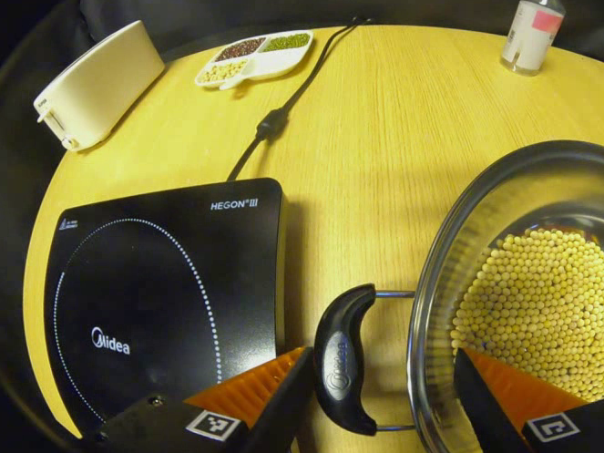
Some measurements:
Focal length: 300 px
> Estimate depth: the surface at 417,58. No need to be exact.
About 31 cm
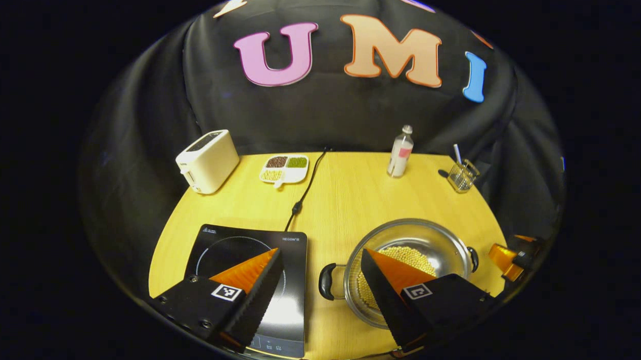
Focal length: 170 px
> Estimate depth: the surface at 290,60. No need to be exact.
About 39 cm
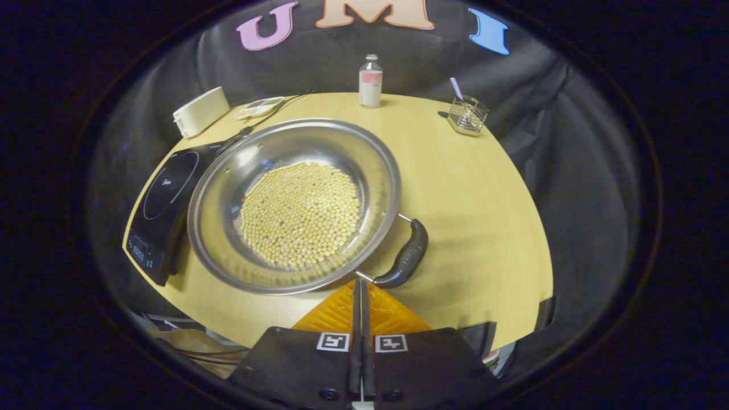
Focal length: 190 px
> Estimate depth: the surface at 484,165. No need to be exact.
About 32 cm
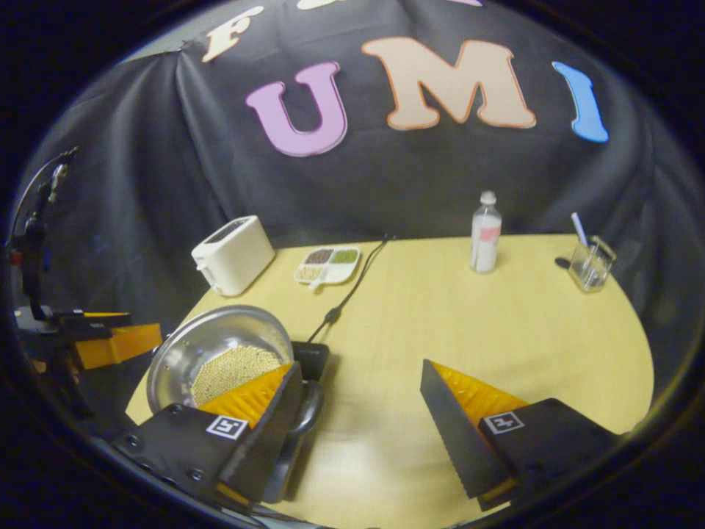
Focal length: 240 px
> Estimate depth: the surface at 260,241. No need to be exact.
About 65 cm
